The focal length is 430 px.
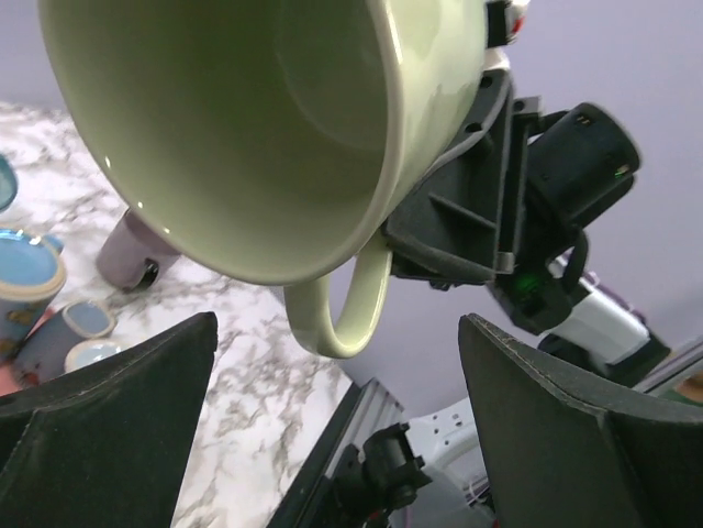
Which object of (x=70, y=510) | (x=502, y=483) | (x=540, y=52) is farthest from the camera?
(x=540, y=52)

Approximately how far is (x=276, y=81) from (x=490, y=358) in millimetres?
119

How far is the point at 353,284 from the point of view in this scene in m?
0.15

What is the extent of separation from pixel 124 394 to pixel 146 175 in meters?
0.06

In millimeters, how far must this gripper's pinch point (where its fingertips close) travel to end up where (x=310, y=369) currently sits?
642

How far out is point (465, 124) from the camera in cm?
18.9

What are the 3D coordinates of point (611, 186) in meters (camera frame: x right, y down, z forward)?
(0.160, -0.051, 0.265)

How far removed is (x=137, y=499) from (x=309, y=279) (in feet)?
0.20

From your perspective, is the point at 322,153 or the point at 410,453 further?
the point at 410,453

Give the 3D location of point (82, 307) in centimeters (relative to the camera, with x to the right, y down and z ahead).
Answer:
(-25.8, 3.6, 40.5)

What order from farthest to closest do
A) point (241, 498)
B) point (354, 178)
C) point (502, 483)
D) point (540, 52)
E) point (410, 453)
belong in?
1. point (540, 52)
2. point (410, 453)
3. point (241, 498)
4. point (354, 178)
5. point (502, 483)

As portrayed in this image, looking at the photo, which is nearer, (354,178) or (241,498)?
(354,178)

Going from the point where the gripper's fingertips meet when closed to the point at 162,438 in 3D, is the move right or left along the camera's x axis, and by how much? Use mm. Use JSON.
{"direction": "left", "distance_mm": 42}

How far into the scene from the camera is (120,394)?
3.50 inches

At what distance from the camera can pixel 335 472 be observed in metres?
0.62

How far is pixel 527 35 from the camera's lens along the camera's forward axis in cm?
66.8

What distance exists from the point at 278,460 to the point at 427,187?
1.702 ft

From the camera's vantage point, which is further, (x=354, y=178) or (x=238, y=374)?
(x=238, y=374)

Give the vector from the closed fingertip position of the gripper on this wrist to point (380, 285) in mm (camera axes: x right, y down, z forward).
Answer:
(15, -13, -1)

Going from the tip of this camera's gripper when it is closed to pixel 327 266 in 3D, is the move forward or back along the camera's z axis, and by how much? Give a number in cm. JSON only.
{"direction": "back", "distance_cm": 5.2}

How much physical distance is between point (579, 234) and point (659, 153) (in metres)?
0.50

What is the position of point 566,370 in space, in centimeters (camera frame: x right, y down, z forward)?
(4.6, 2.2, 9.2)

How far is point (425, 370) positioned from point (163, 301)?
1.650ft

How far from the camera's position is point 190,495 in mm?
453

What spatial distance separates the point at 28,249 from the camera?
14.63 inches

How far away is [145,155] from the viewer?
4.64 inches

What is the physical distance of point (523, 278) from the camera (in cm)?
30.7
